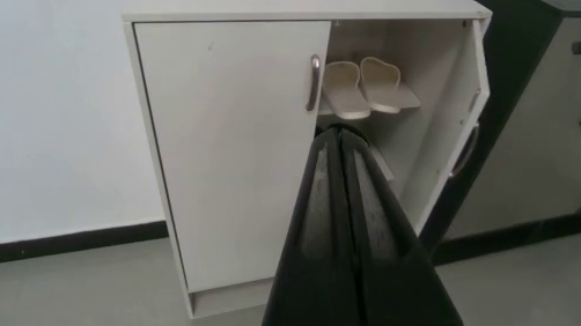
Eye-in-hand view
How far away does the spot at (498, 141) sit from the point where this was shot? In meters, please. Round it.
0.77 m
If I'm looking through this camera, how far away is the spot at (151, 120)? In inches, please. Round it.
20 in
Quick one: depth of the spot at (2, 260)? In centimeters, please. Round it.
103 cm
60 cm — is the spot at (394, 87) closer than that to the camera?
no
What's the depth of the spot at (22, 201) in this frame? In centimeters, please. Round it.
93 cm
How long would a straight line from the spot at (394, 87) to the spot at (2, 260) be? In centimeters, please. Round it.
108 cm
